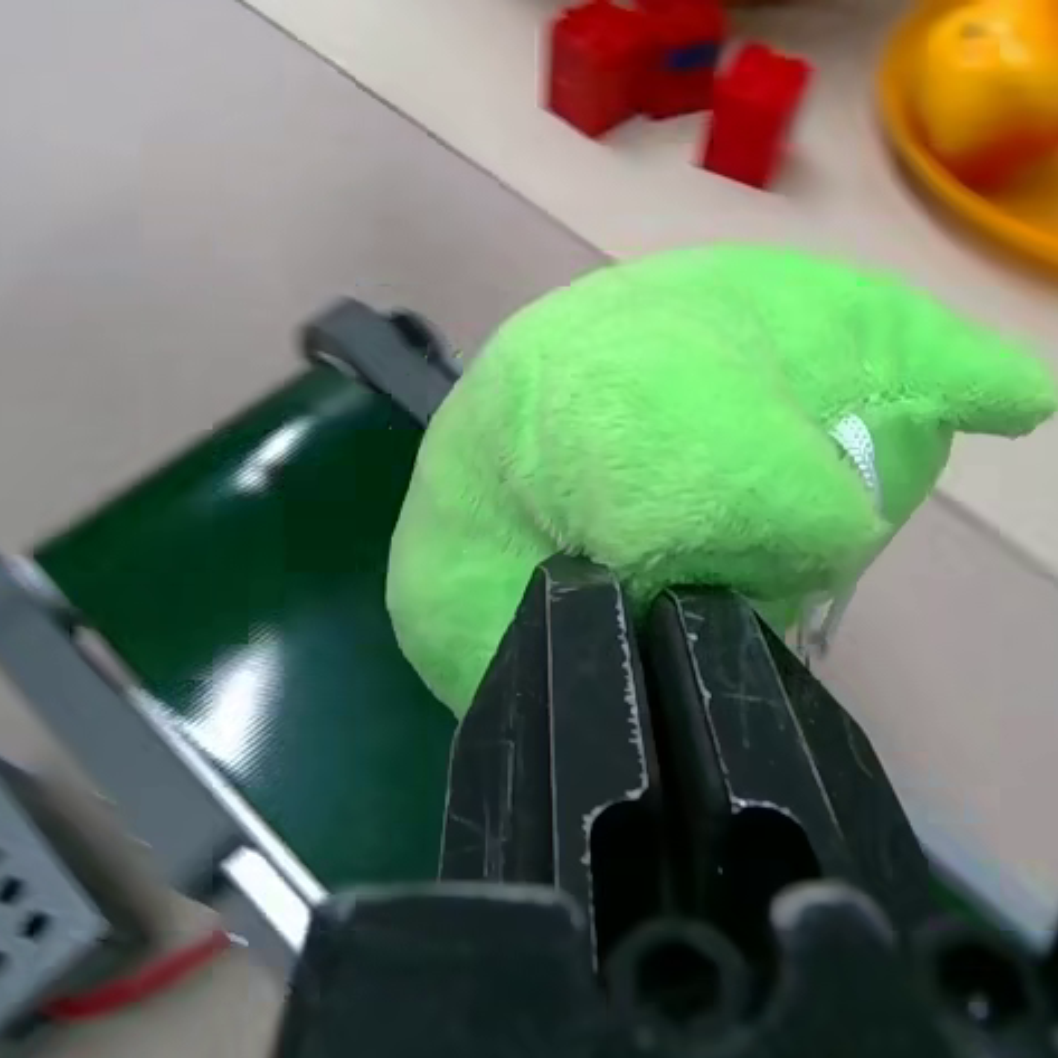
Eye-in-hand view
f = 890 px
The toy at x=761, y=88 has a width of 1.2 in.
